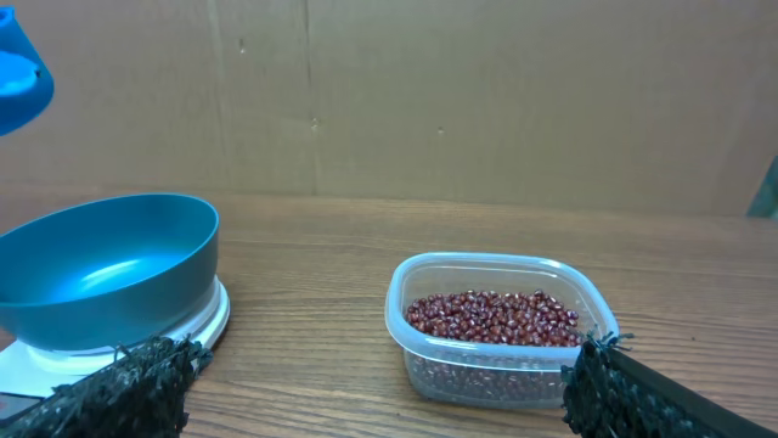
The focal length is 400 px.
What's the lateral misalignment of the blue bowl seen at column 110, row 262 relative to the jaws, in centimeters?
I'd say 26.5 cm to the left.
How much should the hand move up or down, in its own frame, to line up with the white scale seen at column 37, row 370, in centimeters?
The gripper should go 15.6 cm down.
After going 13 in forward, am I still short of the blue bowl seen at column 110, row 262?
No.
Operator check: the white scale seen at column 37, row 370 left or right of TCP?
For the white scale seen at column 37, row 370, it's left.
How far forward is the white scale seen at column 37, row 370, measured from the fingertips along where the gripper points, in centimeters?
About 14.5 cm along the axis.
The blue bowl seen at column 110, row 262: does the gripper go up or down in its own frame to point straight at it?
Move the gripper down.
